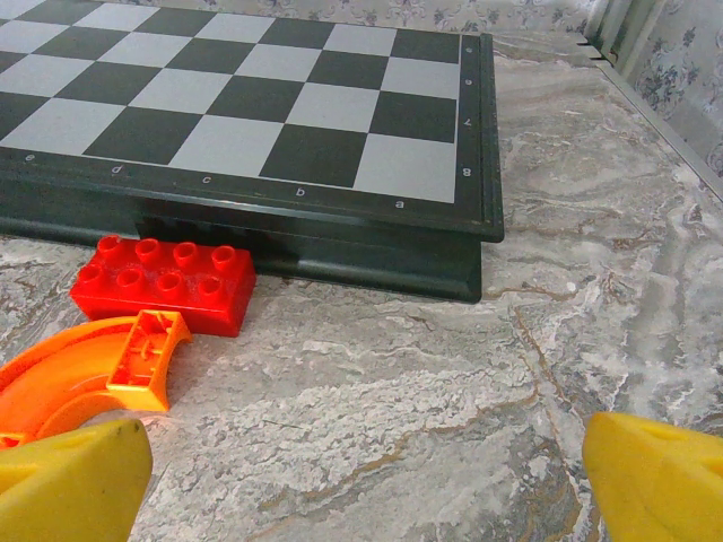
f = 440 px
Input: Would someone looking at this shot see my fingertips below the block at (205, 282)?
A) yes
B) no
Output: A) yes
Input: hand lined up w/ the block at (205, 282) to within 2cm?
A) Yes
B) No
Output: B) No
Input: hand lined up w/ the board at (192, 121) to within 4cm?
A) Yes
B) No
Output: B) No
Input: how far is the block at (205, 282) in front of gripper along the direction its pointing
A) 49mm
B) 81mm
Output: B) 81mm
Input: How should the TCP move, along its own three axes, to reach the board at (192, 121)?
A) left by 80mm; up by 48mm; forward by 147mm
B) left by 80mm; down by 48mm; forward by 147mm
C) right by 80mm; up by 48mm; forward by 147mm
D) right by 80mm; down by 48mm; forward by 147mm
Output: A) left by 80mm; up by 48mm; forward by 147mm
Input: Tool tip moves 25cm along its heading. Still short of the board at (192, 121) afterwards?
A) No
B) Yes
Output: A) No
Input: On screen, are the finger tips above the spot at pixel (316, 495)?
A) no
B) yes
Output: B) yes
